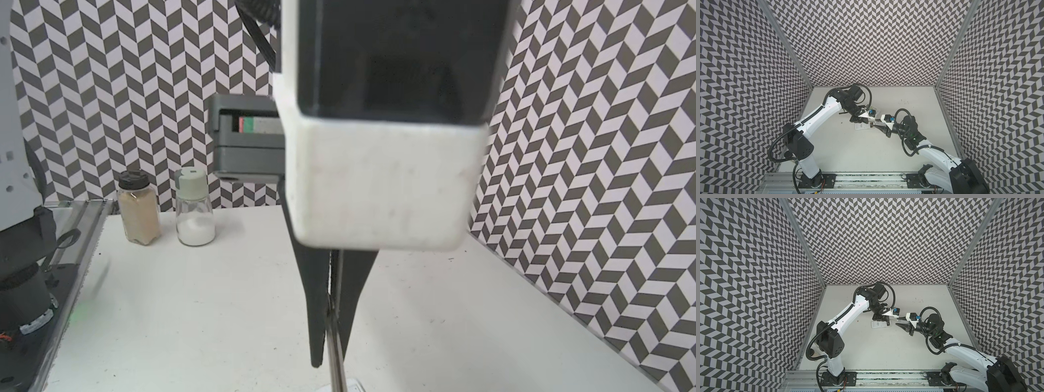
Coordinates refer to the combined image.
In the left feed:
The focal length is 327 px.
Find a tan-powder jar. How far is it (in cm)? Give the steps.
Location: (139, 210)
Edges: (134, 171), (142, 244)
Apparent size = sqrt((142 - 134)**2 + (244 - 171)**2) = 73 px
Real size ~ 11.4 cm
Distance = focal length * real size / apparent size = 327 * 11.4 / 73 = 51.1 cm
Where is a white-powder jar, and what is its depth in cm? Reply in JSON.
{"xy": [196, 208], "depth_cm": 54.3}
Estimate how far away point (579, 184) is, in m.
0.539
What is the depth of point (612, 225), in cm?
49.8
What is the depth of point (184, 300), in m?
0.455
